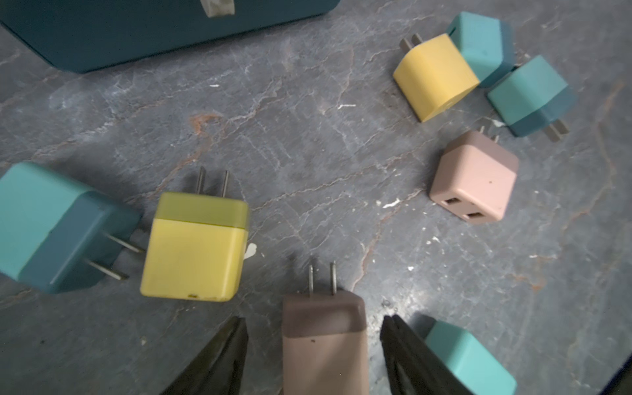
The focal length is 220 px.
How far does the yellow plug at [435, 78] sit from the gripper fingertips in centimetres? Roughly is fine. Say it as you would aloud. Sixteen centimetres
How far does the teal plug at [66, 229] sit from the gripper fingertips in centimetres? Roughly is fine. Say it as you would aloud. Eleven centimetres
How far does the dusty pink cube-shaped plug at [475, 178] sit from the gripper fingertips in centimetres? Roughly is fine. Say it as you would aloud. Thirteen centimetres
